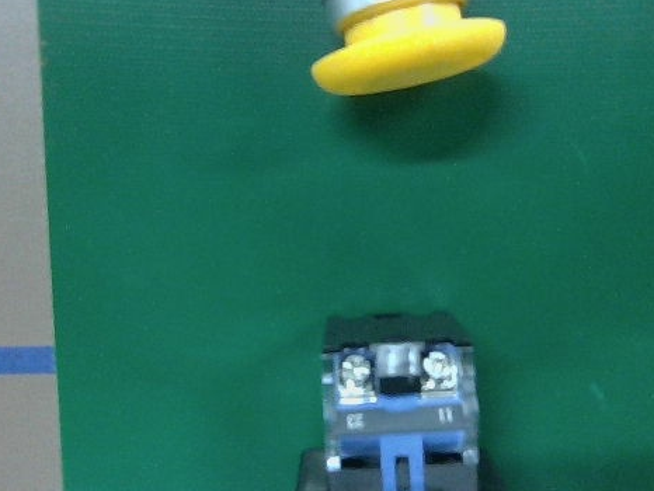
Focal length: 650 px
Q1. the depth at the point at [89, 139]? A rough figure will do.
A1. 6 in

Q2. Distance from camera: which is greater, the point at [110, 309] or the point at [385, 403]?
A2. the point at [110, 309]

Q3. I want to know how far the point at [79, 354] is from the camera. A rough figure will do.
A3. 6 in

